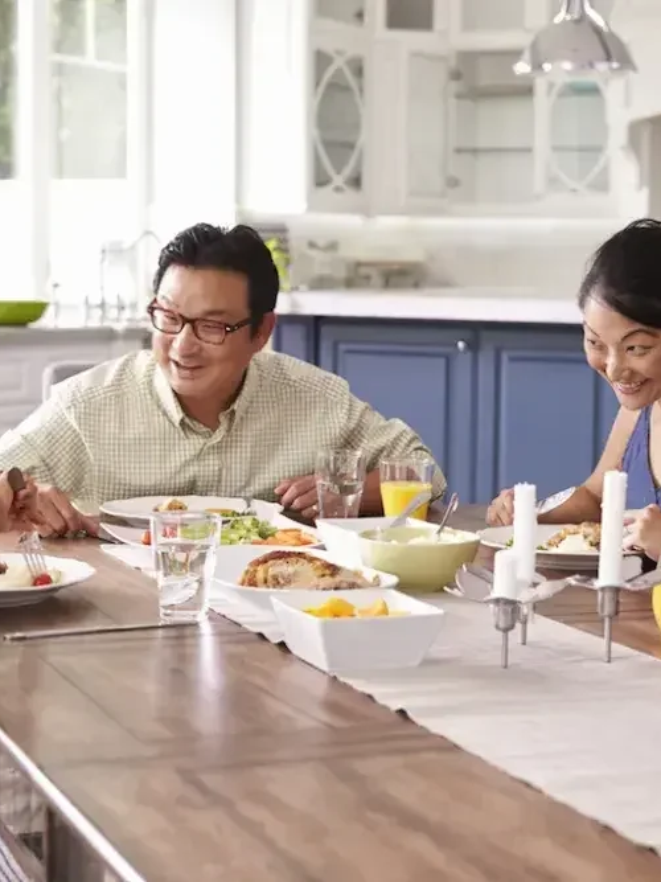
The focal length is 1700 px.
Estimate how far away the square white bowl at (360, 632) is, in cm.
170.4
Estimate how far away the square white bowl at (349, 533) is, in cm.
219.9
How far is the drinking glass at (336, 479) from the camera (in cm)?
240.8
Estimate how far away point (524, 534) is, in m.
1.827
